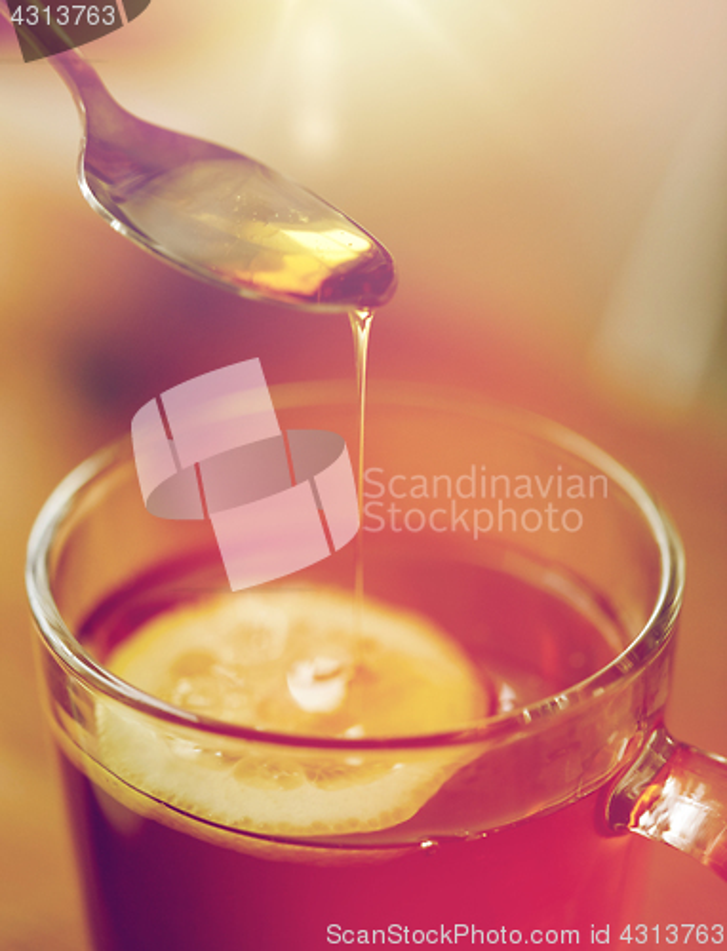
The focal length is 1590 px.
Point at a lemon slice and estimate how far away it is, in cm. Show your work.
Pixel: (295, 700)
Endpoints: (98, 712), (486, 712)
Span in pixels = 486 − 98 = 388 px
True span ≈ 5.1 cm
Depth = focal length × true span / span in pixels = 1590 × 5.1 / 388 = 20.9 cm
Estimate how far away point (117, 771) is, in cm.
18.0
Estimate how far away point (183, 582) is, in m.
0.23
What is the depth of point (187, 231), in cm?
19.8
